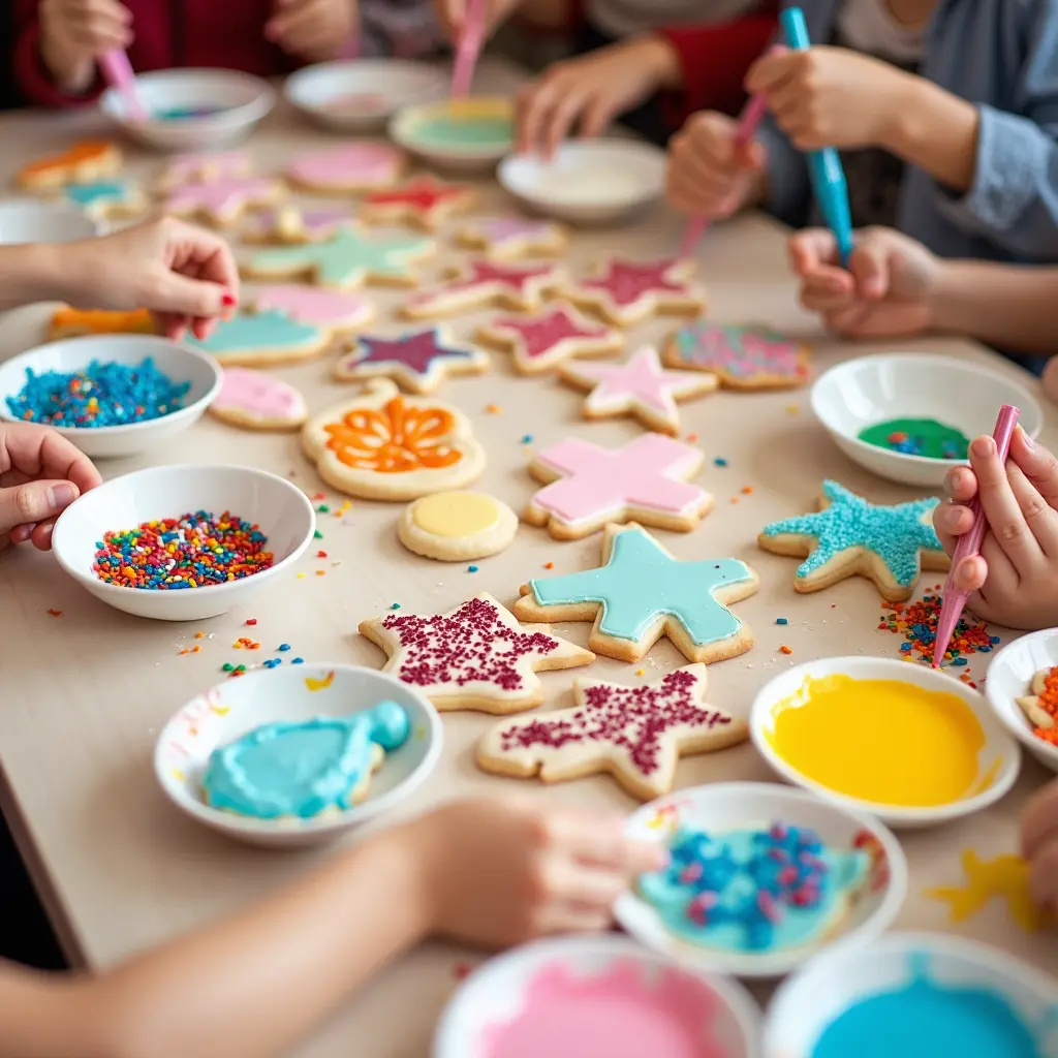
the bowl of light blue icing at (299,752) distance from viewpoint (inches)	28.7
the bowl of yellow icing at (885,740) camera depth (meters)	0.758
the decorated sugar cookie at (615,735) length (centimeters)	10.6
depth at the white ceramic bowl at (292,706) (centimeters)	76.6
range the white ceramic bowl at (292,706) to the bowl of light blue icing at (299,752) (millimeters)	41
